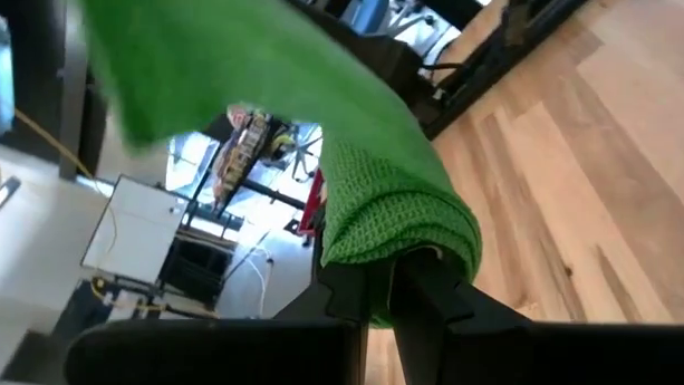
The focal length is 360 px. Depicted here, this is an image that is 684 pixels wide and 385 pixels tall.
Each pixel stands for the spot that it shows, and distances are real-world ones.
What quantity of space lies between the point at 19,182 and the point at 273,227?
2.653 meters

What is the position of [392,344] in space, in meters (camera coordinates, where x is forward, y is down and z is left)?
(0.470, 0.198, -0.065)

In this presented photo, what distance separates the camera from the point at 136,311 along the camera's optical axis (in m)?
2.973

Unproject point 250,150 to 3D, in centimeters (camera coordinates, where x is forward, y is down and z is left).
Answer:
(235.2, -27.7, 59.9)

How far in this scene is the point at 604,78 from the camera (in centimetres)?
35.7

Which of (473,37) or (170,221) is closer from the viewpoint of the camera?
(473,37)

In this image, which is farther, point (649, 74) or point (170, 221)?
point (170, 221)

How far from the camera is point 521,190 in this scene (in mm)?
394

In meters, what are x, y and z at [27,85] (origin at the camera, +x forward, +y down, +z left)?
(3.469, -1.050, 3.084)

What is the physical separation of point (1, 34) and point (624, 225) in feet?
14.399

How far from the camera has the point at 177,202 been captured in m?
4.387

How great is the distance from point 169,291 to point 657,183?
4.609 metres

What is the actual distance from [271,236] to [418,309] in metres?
4.058

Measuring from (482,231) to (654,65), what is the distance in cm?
21.9

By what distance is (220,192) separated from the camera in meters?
2.628

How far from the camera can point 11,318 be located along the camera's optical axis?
3.412m

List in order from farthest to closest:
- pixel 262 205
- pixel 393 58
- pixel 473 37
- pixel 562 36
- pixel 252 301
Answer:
1. pixel 262 205
2. pixel 252 301
3. pixel 473 37
4. pixel 393 58
5. pixel 562 36

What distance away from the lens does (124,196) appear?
4.158 meters

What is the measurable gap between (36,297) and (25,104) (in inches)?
76.76

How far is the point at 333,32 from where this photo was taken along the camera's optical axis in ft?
1.619

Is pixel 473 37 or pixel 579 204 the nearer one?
pixel 579 204

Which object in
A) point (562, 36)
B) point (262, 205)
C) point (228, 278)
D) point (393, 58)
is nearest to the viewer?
point (562, 36)

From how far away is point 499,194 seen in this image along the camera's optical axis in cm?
41.7
